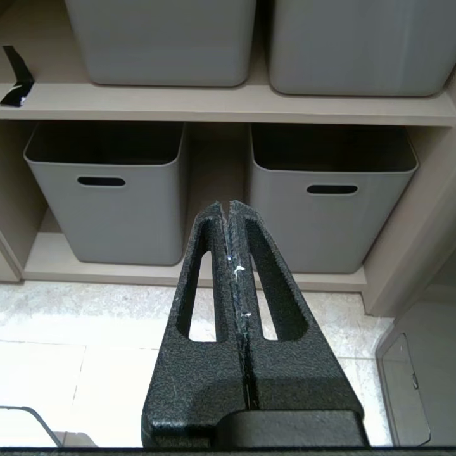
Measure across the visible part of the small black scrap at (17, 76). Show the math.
Physical span ~ 8.2 cm
Edge pixels: (15, 107), (19, 54)
Span in pixels = sqrt((19 - 15)**2 + (107 - 54)**2) = 53 px
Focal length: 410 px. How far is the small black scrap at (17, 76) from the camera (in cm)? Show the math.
Depth = focal length * physical span / span in pixels = 410 * 8.2 / 53 = 63.4 cm
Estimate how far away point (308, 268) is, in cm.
90.2
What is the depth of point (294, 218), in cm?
76.4
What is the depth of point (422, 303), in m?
0.68
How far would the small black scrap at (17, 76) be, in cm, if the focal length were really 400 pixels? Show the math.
Depth = focal length * physical span / span in pixels = 400 * 8.2 / 53 = 61.9 cm
